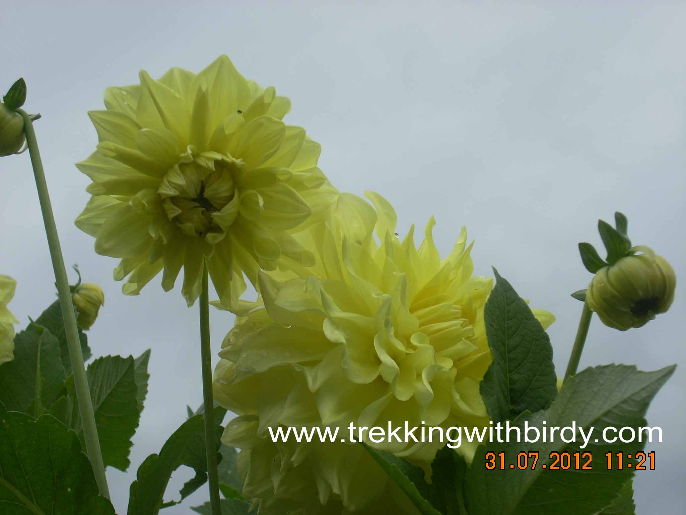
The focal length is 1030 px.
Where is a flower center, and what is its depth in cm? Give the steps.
Location: (202, 193)
Opposite edges: (182, 231), (222, 154)
Span in the image = √((222 − 182)² + (231 − 154)²) = 87 px
Actual span ≈ 4.6 cm
Distance from the camera = focal length × actual span ÷ span in the image = 1030 × 4.6 ÷ 87 = 54.5 cm
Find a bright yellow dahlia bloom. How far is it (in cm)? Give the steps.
Location: (199, 181)
Opposite edges: (78, 167), (333, 191)
Span in the image = √((333 − 78)² + (191 − 167)²) = 256 px
Actual span ≈ 13.8 cm
Distance from the camera = focal length × actual span ÷ span in the image = 1030 × 13.8 ÷ 256 = 55.5 cm
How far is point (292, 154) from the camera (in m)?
0.556
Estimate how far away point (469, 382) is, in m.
0.548
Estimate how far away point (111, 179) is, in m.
0.537
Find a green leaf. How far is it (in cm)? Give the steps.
Location: (515, 356)
Opposite edges: (494, 268), (522, 411)
Span in the image = √((522 − 494)² + (411 − 268)²) = 146 px
Actual span ≈ 7.6 cm
Distance from the camera = focal length × actual span ÷ span in the image = 1030 × 7.6 ÷ 146 = 53.6 cm
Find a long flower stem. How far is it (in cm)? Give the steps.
Location: (66, 312)
Opposite edges: (24, 112), (107, 496)
Span in the image = √((107 − 24)² + (496 − 112)²) = 393 px
Actual span ≈ 21.7 cm
Distance from the camera = focal length × actual span ÷ span in the image = 1030 × 21.7 ÷ 393 = 56.9 cm
